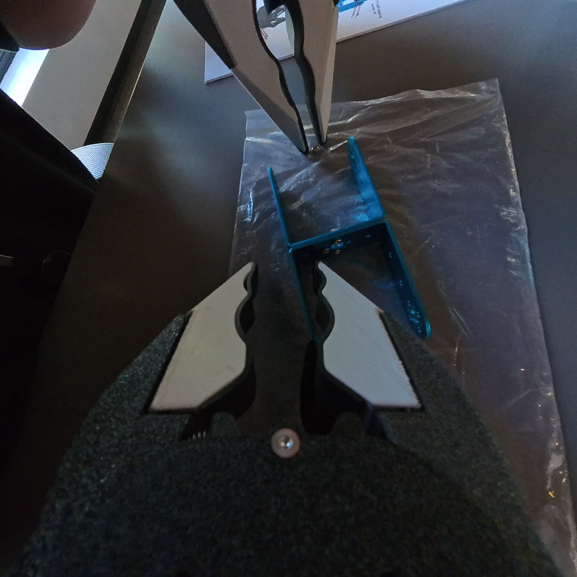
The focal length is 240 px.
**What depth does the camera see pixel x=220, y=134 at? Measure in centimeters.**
approximately 20.4 centimeters

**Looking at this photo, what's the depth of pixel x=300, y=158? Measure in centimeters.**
approximately 18.0 centimeters

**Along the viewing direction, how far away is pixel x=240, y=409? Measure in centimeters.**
approximately 7.4 centimeters

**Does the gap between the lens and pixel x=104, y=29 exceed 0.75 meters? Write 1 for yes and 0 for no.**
1

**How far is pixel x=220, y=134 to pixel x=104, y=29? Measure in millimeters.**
approximately 2065 millimeters

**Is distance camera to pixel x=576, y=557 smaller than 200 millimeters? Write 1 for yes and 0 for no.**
1

